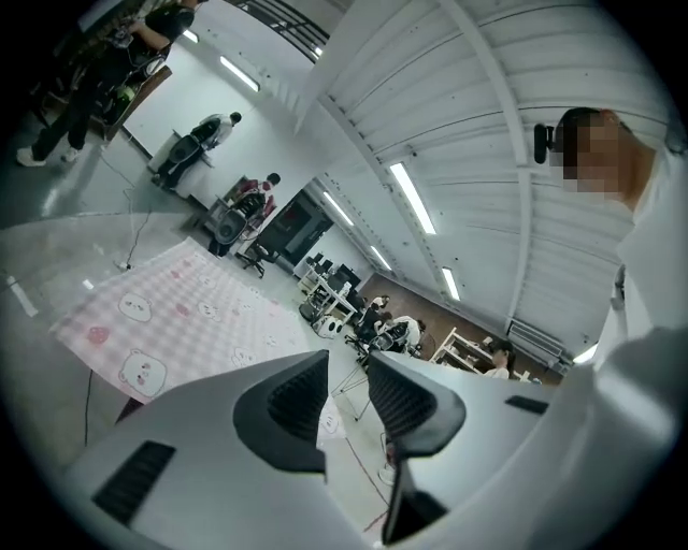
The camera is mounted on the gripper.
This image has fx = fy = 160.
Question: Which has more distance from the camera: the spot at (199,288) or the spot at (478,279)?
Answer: The spot at (478,279).

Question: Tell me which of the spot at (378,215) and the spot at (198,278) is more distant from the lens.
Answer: The spot at (378,215).

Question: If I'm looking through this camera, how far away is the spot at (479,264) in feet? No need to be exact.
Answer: 8 ft.

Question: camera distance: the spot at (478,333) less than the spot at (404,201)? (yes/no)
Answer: No.

